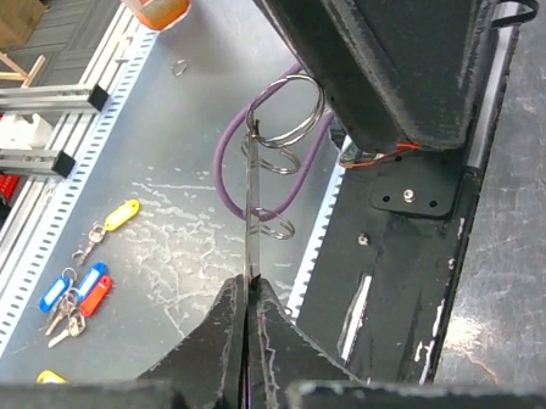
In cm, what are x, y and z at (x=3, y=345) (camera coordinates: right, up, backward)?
(-31.5, -16.4, -59.3)

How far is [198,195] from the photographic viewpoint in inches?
22.26

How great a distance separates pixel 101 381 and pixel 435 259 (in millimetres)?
336

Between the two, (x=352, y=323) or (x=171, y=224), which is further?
(x=171, y=224)

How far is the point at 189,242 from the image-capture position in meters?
0.539

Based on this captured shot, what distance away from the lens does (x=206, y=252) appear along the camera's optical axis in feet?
1.717

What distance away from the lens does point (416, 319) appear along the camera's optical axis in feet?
1.322

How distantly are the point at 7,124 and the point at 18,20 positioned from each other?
226.0 centimetres

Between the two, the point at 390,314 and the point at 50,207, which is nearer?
the point at 390,314

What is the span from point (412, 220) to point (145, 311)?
0.274 meters

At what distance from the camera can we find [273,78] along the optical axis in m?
0.599

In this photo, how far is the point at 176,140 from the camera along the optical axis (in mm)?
623

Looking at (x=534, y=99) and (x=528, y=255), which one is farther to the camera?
(x=534, y=99)

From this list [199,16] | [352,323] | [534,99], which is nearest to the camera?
[352,323]

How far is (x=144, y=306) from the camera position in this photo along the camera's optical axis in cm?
52.6

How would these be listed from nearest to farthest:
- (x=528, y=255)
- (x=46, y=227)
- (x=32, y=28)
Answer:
(x=528, y=255) < (x=46, y=227) < (x=32, y=28)

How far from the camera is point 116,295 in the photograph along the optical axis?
0.550m

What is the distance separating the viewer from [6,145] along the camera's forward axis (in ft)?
2.614

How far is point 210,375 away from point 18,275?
64.4 cm

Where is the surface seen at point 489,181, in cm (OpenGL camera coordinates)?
(17.4, 1.8, -43.2)

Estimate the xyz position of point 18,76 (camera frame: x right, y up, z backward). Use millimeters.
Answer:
(-1249, 631, -2564)

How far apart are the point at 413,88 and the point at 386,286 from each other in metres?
0.323

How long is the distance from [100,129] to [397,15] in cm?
64.0
